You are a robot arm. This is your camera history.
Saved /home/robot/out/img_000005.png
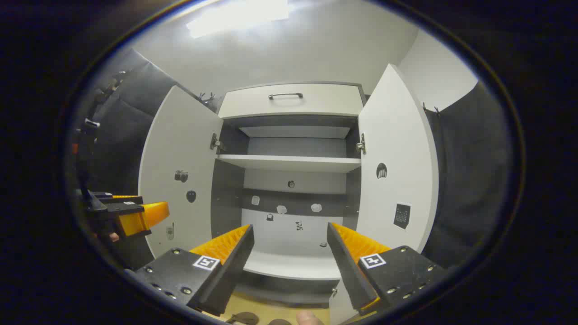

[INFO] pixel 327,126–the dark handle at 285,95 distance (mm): 188
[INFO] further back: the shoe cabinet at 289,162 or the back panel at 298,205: back panel
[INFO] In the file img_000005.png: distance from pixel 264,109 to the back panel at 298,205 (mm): 475
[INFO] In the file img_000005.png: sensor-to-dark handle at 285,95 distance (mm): 433
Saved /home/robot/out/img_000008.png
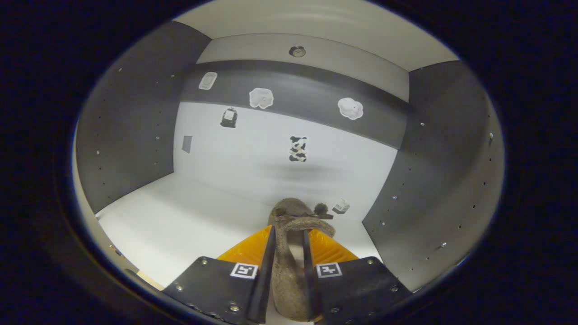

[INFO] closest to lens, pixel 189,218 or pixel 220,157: pixel 189,218
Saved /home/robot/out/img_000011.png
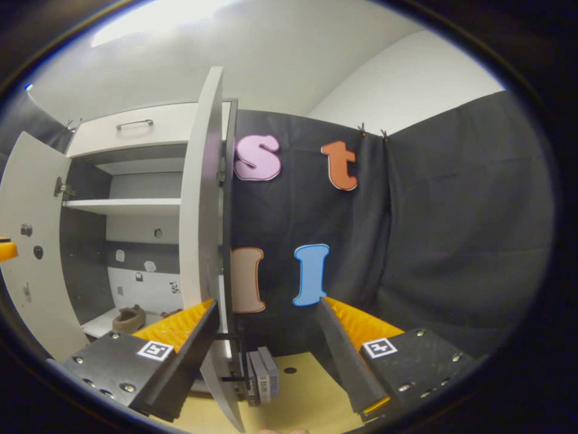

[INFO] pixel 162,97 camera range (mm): 1344
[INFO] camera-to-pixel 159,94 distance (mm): 1285
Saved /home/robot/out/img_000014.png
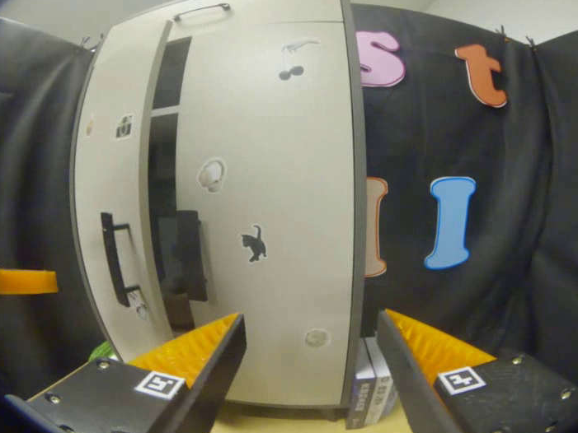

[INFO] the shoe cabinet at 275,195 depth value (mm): 346
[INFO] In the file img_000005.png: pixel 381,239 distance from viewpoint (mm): 201
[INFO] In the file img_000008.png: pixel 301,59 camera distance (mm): 200
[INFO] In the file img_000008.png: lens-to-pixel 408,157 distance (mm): 196
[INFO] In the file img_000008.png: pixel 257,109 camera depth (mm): 234
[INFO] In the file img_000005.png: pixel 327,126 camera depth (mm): 484
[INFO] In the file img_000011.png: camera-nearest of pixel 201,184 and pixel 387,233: pixel 201,184
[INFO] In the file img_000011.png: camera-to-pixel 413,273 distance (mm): 633
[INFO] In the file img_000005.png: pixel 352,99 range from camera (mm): 395
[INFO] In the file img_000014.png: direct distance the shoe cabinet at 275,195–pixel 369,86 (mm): 484
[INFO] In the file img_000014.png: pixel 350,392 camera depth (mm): 390
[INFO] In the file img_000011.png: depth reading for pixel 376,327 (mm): 91
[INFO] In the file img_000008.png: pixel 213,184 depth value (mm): 283
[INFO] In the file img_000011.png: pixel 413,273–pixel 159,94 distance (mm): 2598
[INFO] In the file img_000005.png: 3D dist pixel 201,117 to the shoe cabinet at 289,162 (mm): 312
